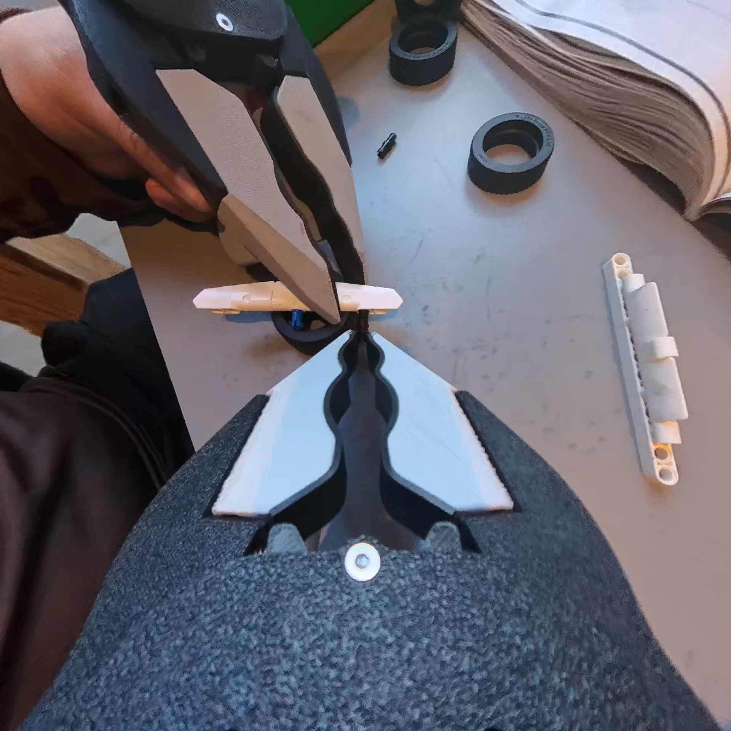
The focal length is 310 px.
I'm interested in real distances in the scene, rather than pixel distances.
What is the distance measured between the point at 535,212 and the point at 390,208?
0.080 m

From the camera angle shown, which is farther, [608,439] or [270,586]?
[608,439]

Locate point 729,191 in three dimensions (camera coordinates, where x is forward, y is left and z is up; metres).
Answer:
(0.142, -0.169, 0.081)

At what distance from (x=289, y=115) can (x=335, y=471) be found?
143mm

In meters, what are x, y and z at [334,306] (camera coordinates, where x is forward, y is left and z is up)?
(0.138, 0.014, 0.026)

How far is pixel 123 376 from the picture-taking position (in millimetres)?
293

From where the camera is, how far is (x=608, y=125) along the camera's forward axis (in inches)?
6.44

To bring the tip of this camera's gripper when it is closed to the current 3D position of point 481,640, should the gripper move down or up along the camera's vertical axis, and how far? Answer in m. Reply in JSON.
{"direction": "down", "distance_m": 0.053}

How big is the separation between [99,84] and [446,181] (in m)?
0.159

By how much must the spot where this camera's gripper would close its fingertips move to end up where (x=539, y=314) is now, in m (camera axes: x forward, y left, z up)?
(0.001, -0.087, 0.012)

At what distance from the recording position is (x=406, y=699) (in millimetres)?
38

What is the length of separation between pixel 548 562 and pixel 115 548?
0.801 feet

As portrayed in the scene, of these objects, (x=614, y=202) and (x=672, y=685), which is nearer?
(x=672, y=685)

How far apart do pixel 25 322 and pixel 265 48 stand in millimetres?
894

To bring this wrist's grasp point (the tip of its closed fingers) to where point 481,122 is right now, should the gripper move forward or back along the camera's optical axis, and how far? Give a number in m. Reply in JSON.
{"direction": "forward", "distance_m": 0.037}

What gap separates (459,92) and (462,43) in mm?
45

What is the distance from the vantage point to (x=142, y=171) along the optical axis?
6.67 inches

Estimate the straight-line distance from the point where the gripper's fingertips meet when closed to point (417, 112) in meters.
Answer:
0.162

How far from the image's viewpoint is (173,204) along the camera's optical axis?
0.172m

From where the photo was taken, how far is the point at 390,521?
0.458ft

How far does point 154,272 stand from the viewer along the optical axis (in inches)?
7.90

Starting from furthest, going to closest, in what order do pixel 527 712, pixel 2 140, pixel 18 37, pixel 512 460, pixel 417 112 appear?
pixel 417 112 → pixel 2 140 → pixel 18 37 → pixel 512 460 → pixel 527 712

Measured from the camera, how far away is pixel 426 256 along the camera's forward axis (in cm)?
17.2

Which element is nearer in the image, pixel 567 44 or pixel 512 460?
pixel 512 460

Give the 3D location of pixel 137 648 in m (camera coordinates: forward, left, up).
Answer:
(0.042, 0.031, -0.039)

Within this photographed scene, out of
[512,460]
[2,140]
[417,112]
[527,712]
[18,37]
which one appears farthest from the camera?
[417,112]

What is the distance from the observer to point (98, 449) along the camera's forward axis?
21.6 centimetres
